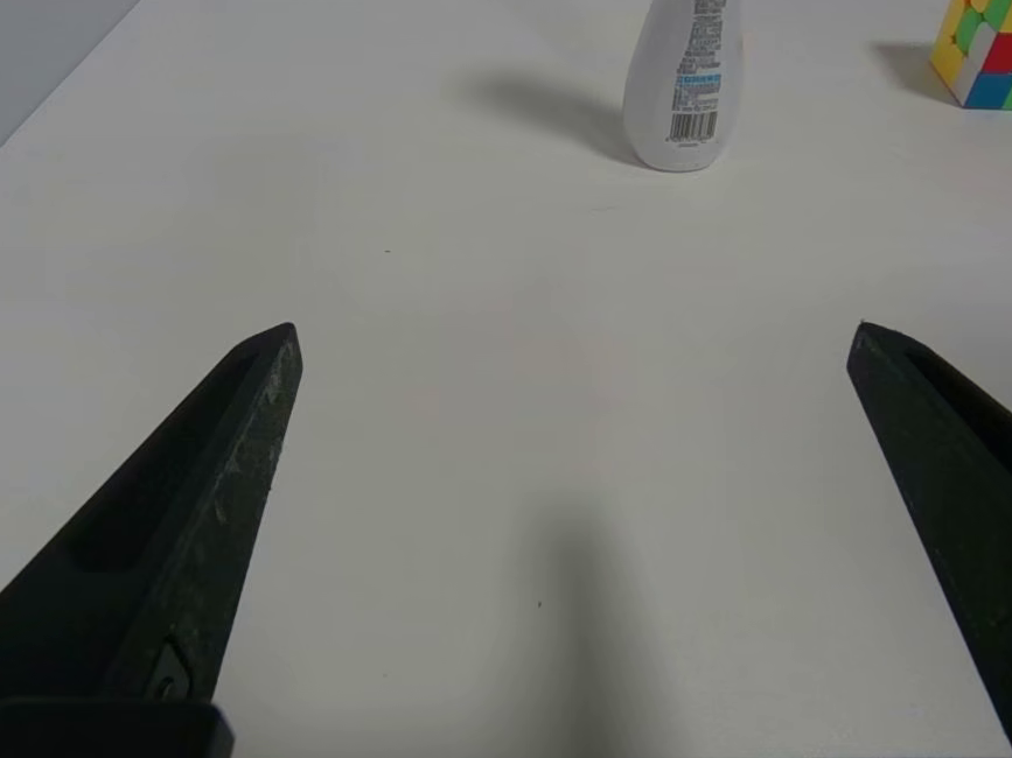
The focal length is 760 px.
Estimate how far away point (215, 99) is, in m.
0.456
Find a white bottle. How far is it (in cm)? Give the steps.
Pixel: (690, 68)
Endpoints: (636, 45), (740, 59)
Apparent size = √((740 - 636)² + (59 - 45)²) = 105 px
Actual size ≈ 4.8 cm
Depth = focal length · actual size / apparent size = 760 · 4.8 / 105 = 34.7 cm
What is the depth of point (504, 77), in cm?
46.4
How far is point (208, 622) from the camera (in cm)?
9.9
